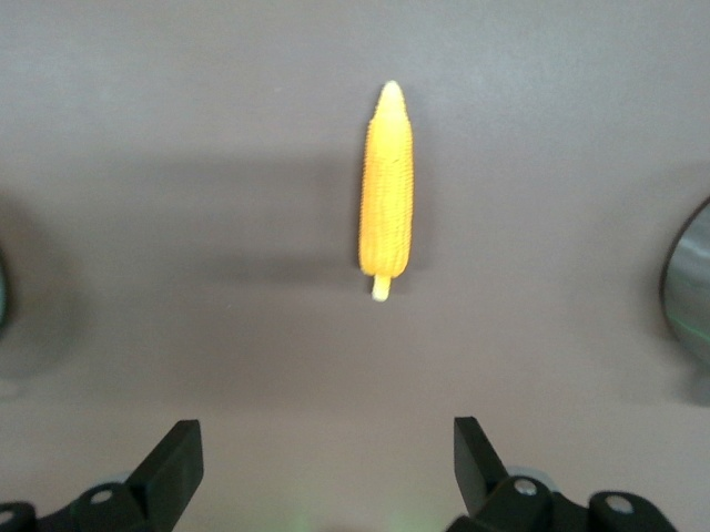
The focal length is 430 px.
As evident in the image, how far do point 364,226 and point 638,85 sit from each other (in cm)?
27.8

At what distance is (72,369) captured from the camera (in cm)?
53.4

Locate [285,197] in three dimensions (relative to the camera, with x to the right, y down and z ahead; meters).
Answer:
(-0.074, -0.072, 0.443)

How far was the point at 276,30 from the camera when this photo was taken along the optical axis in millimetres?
391

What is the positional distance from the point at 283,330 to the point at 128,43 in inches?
12.90

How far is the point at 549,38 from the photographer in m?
0.38

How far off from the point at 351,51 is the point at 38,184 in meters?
0.36

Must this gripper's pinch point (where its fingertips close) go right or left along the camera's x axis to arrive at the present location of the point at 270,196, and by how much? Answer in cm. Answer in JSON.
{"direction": "left", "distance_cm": 8.0}

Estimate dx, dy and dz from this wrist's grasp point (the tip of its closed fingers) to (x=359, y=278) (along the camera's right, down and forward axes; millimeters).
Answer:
(13, -48, 302)

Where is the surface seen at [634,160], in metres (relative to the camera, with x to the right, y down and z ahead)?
(0.262, -0.102, 0.404)

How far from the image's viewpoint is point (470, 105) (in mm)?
400

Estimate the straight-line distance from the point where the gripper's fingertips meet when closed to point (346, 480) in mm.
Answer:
454

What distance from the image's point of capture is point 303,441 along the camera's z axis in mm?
545

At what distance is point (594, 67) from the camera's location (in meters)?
0.38

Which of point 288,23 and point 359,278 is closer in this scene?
point 288,23

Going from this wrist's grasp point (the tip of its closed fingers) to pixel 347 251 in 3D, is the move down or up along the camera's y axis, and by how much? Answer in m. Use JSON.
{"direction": "up", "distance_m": 0.078}

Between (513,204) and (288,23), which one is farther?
(513,204)

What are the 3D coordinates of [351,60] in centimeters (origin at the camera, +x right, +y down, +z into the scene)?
(-0.6, -19.2, 39.5)

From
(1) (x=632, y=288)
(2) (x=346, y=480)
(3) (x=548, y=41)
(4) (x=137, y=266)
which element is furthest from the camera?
(2) (x=346, y=480)

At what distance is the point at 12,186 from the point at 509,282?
0.54m

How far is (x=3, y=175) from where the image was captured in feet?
1.50

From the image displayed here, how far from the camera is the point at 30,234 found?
1.566ft

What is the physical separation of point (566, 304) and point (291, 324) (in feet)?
0.99

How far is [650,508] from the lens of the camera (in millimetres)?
95

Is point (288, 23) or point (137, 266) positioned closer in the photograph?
point (288, 23)

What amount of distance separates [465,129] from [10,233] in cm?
50.7

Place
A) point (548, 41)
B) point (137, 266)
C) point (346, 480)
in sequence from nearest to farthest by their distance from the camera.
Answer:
point (548, 41) → point (137, 266) → point (346, 480)
